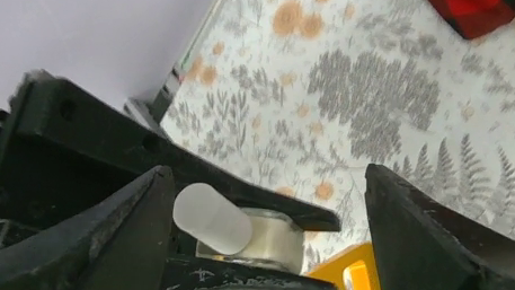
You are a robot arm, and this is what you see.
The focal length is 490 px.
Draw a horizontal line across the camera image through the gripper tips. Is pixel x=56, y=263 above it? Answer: No
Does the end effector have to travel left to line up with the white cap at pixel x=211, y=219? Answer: Yes
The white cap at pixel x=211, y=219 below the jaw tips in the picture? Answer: Yes
